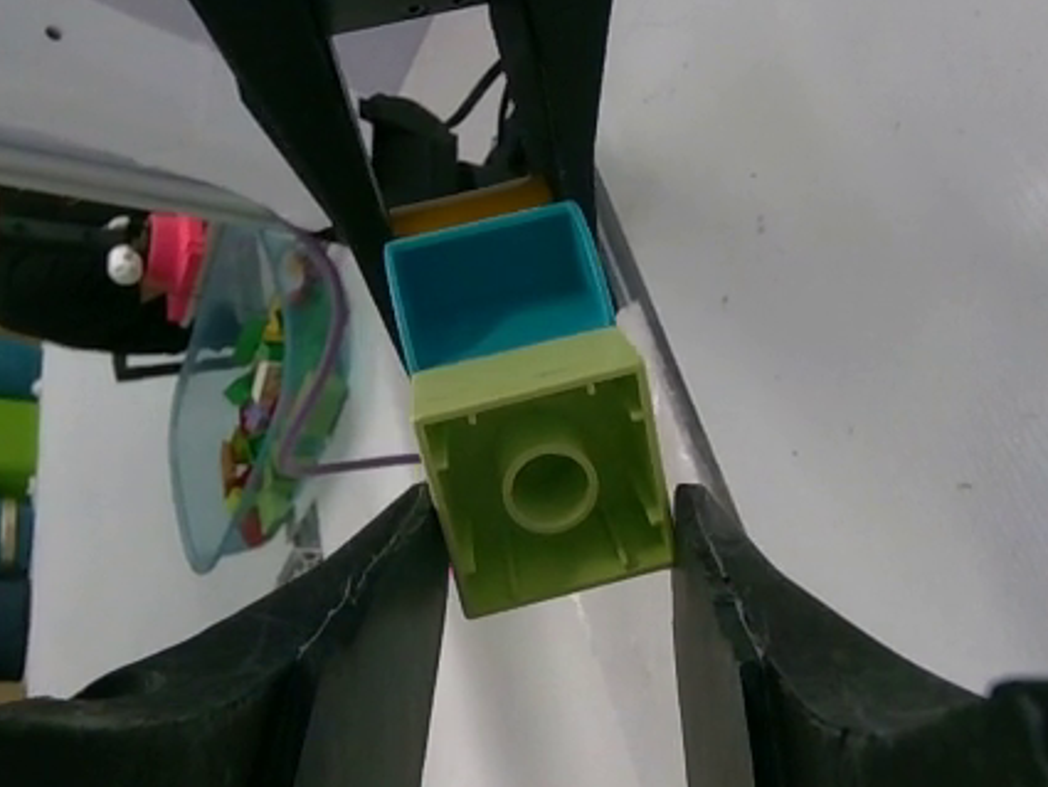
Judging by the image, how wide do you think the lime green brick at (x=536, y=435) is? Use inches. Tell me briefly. Around 1.2 inches, I'd say.
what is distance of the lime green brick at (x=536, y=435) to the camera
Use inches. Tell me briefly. Roughly 5.1 inches.
